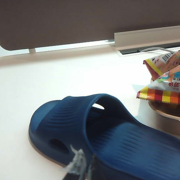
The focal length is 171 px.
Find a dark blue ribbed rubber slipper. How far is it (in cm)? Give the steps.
Location: (112, 140)
Opposite edges: (29, 137), (176, 137)
Apparent size = 176 - 29 = 147 px
Real size ≈ 22.6 cm
Distance = focal length * real size / apparent size = 171 * 22.6 / 147 = 26.3 cm
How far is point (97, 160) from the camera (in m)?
0.204
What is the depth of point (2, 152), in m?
0.274
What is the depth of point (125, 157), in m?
0.228
